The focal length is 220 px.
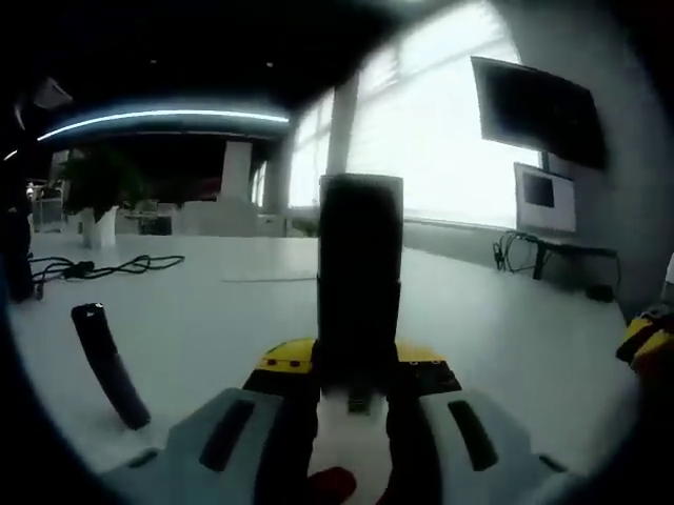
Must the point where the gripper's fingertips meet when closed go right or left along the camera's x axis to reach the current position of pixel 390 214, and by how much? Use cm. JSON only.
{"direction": "right", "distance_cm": 1.9}

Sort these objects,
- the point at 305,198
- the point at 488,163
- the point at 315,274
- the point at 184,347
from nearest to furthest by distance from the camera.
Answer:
the point at 184,347 → the point at 315,274 → the point at 488,163 → the point at 305,198

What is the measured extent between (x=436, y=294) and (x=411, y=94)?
5.177 feet

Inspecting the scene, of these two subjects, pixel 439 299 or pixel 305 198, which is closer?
pixel 439 299

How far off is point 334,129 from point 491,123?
2.137 meters

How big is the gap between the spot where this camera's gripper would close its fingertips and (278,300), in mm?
217

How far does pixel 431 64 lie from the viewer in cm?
113.2

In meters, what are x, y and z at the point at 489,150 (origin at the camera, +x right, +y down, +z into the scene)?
(0.751, -0.479, 0.909)

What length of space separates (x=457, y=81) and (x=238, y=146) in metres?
4.773

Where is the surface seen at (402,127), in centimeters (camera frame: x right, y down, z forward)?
(42.8, -85.2, 145.3)

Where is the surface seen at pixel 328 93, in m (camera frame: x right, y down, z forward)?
(-0.229, -2.036, 2.527)

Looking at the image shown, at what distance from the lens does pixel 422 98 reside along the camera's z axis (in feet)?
4.123

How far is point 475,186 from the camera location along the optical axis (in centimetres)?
100.9

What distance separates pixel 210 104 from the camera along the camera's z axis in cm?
244.1

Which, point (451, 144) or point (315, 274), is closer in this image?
point (315, 274)

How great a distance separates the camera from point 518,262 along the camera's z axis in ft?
2.501

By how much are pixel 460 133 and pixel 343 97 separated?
5.536 ft

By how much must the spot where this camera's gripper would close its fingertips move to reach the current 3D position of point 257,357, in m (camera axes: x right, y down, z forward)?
(-0.079, 0.057, 0.053)

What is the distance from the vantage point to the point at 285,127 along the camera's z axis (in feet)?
12.140

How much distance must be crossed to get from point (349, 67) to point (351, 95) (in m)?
0.501

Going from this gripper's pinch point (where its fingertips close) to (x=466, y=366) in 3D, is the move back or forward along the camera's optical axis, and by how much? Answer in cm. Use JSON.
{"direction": "forward", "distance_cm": 4.8}

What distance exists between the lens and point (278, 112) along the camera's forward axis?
3.211m

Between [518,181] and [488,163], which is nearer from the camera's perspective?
[518,181]

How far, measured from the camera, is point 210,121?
285.3cm

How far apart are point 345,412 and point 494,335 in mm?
242

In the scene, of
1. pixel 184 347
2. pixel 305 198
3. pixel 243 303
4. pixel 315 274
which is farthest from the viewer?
pixel 305 198

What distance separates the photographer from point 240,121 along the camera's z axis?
316.8 centimetres
